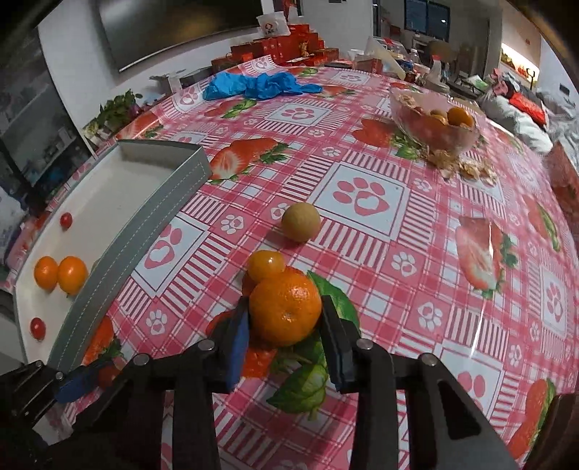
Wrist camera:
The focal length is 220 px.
the surface at <257, 124> z-depth: 26.2 centimetres
measured depth of the surface at <329, 411>: 9.5 centimetres
sensor-to-surface at <333, 349> distance: 8.0 centimetres
the surface at <372, 356> camera distance: 7.0 centimetres
